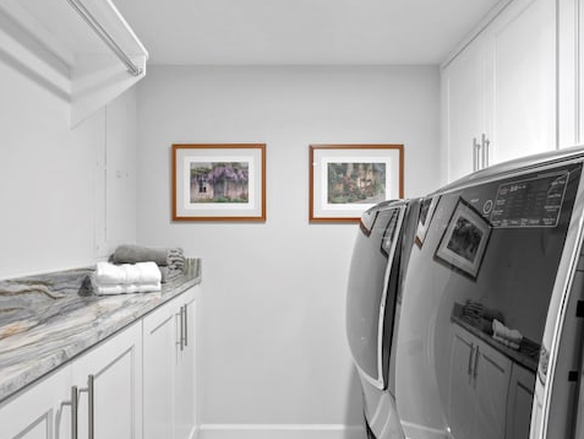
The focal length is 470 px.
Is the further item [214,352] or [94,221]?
[214,352]

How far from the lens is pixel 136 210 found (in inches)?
114

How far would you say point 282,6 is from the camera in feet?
7.07

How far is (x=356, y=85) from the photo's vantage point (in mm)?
2936

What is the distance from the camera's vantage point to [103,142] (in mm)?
2384

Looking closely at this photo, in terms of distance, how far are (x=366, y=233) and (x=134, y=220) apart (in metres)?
1.71

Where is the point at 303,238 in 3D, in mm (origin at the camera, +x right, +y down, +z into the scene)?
(67, 118, 2914)

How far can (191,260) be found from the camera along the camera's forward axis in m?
2.84

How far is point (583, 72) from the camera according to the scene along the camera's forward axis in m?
1.64

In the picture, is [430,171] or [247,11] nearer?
[247,11]

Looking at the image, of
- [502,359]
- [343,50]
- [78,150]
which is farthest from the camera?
[343,50]

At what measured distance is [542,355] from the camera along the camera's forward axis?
0.48 meters

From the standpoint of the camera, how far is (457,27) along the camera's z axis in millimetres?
2409

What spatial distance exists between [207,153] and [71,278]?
129cm

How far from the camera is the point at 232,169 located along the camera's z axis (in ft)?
9.57

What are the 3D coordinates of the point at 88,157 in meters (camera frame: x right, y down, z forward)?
(-0.95, -0.29, 2.20)

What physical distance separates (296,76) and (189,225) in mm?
1124

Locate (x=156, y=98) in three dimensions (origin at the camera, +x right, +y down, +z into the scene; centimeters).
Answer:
(-83, -74, 291)

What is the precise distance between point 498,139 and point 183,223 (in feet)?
5.93

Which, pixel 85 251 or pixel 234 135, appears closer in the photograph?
pixel 85 251

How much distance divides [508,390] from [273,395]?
2528 mm

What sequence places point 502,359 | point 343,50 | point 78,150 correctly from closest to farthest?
point 502,359
point 78,150
point 343,50
